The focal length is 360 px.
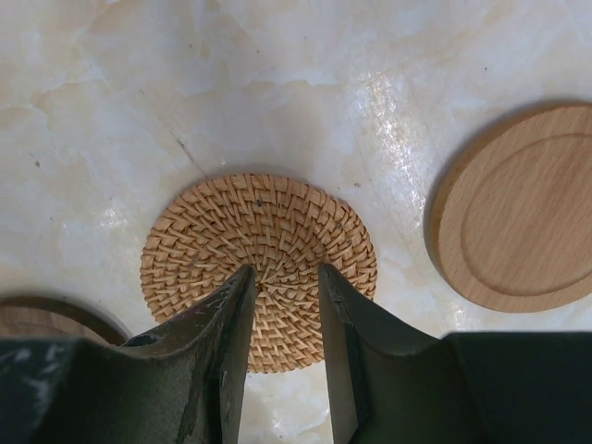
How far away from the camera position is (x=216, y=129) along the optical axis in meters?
0.134

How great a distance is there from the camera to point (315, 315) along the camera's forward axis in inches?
6.42

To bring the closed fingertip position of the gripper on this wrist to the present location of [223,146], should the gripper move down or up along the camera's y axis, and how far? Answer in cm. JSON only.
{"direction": "up", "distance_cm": 5.0}

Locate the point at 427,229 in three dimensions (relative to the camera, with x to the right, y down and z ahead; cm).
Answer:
(5.5, 0.2, 15.0)

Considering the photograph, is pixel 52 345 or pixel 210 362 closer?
pixel 52 345

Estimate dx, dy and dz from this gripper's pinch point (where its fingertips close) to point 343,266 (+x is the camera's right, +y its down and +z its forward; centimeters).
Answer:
(2.4, -0.3, 0.4)

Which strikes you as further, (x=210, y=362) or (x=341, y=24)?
(x=341, y=24)

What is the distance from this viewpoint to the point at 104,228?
149 mm

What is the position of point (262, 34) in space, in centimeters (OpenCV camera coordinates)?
(-1.1, -6.4, 12.2)

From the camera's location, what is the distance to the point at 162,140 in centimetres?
13.5

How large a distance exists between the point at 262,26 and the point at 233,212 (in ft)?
0.221

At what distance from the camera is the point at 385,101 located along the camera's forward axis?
13.1cm

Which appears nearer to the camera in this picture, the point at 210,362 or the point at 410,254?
the point at 210,362

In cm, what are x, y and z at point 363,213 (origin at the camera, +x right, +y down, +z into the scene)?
(2.8, -0.5, 14.8)

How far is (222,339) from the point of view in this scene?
0.085 metres

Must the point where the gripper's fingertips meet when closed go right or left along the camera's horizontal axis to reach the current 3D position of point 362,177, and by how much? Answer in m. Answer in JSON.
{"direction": "right", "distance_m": 0.030}

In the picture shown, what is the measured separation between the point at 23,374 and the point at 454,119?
0.142 m

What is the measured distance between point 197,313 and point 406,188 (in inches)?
3.69

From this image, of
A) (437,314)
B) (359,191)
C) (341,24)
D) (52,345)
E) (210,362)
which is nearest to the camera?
(52,345)

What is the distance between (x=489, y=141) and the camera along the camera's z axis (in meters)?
0.131

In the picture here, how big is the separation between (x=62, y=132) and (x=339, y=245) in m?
0.114

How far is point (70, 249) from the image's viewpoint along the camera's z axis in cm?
15.2

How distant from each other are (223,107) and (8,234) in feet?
0.347

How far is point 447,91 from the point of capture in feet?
0.425

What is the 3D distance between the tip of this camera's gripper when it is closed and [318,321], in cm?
3.2

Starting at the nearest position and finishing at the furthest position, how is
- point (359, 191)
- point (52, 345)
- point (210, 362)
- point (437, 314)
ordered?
point (52, 345) < point (210, 362) < point (359, 191) < point (437, 314)

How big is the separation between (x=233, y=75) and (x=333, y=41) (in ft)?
0.119
